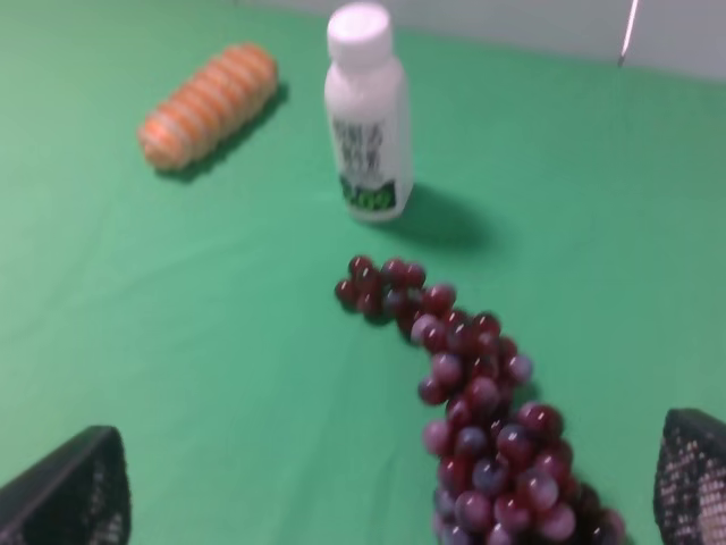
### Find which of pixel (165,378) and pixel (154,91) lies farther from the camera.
Between pixel (165,378) and pixel (154,91), the more distant from the lens is pixel (154,91).

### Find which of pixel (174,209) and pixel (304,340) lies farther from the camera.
Between pixel (174,209) and pixel (304,340), the more distant from the lens is pixel (174,209).

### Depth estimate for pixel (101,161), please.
Looking through the camera, pixel (101,161) is about 23.4 inches away.

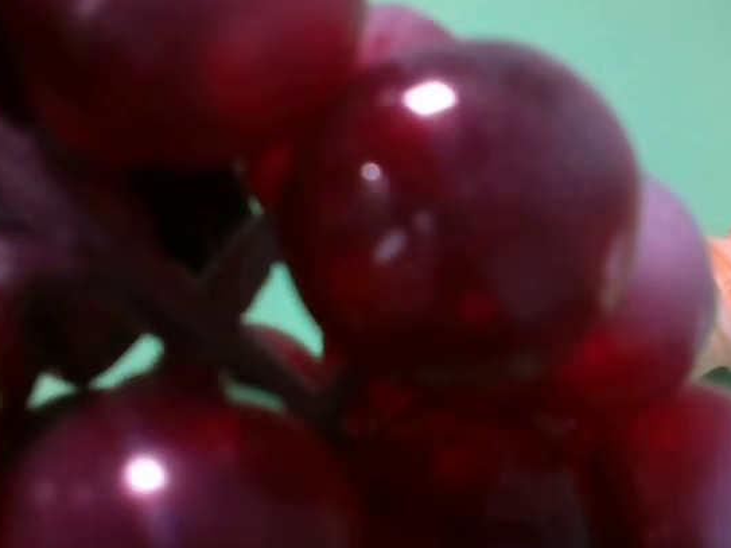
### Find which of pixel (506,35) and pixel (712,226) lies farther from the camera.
Between pixel (506,35) and pixel (712,226), the more distant from the lens is pixel (506,35).

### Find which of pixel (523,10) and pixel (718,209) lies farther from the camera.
Between pixel (523,10) and pixel (718,209), the more distant from the lens is pixel (523,10).

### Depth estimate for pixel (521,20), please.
Looking through the camera, pixel (521,20) is about 21.3 inches away.

